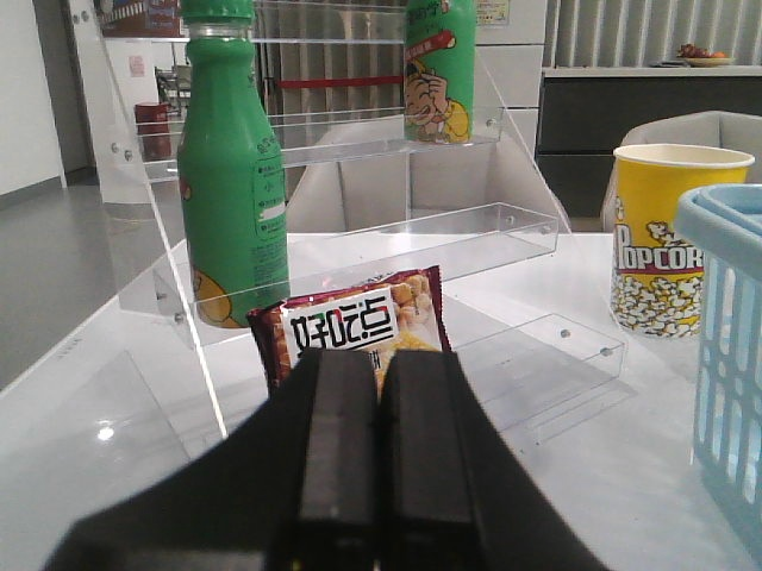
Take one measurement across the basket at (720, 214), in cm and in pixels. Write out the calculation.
Real span ≈ 20.0 cm
Edge pixels: (718, 184), (718, 503)
Apparent span = 503 - 184 = 319 px
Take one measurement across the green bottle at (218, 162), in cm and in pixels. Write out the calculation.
Real span ≈ 6.1 cm
Edge pixels: (179, 167), (279, 156)
Apparent span = √((279 - 179)² + (167 - 156)²) = 101 px
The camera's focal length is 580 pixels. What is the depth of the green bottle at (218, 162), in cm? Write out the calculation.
Distance = focal length · real span / apparent span = 580 · 6.1 / 101 = 35.0 cm
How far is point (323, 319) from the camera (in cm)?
36.1
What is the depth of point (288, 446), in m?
0.08
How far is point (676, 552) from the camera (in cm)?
33.5
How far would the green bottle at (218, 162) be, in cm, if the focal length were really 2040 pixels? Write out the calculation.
Distance = focal length · real span / apparent span = 2040 · 6.1 / 101 = 123.2 cm
